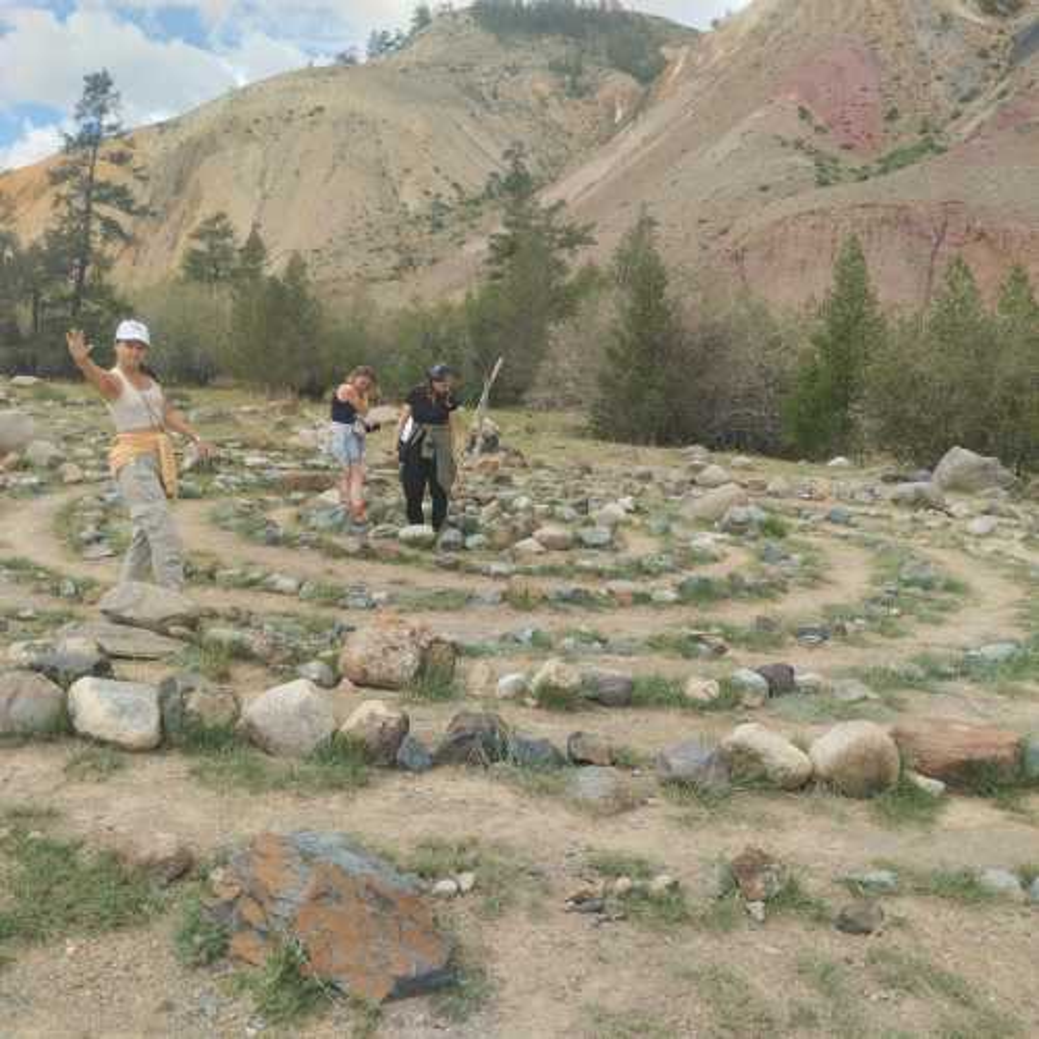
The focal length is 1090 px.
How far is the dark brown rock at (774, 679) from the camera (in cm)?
677.1
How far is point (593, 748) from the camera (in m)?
5.305
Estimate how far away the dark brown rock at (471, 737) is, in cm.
519.1
